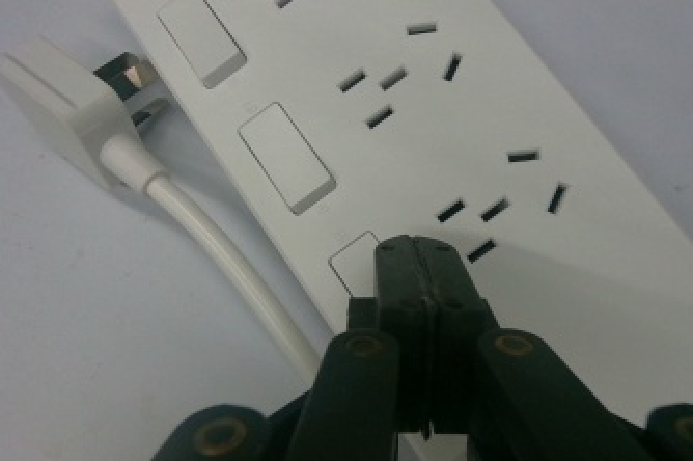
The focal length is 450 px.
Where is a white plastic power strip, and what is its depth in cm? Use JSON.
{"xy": [391, 123], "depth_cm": 11.9}
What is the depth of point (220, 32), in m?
0.126
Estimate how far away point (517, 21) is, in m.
0.144
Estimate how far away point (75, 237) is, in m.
0.151
